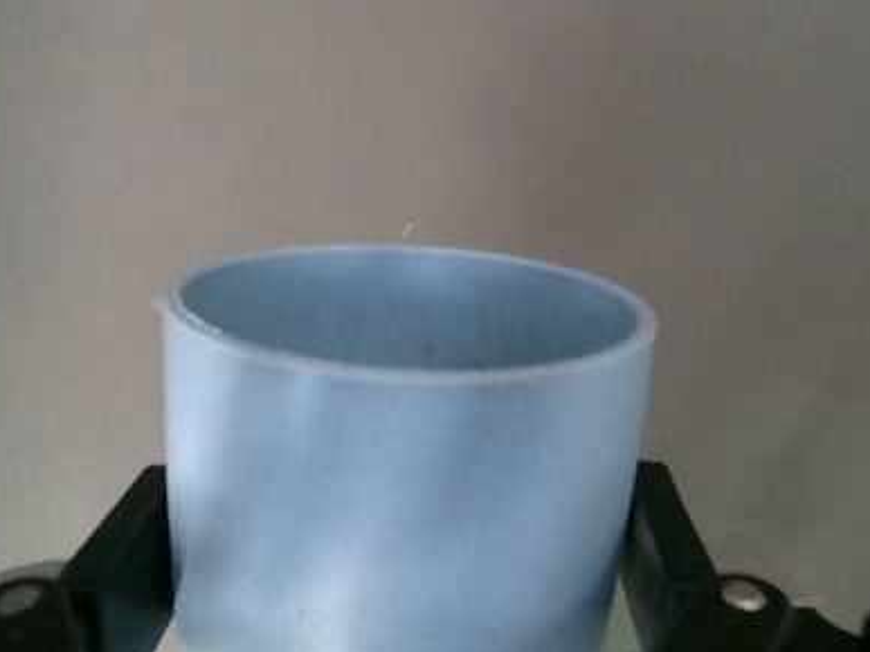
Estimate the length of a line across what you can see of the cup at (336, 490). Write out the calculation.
Physical span: about 6.8 cm
Endpoints: (169, 490), (630, 490)
Span in pixels = 630 - 169 = 461 px
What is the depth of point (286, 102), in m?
0.530
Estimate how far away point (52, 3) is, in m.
0.491
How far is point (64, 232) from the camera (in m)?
0.575
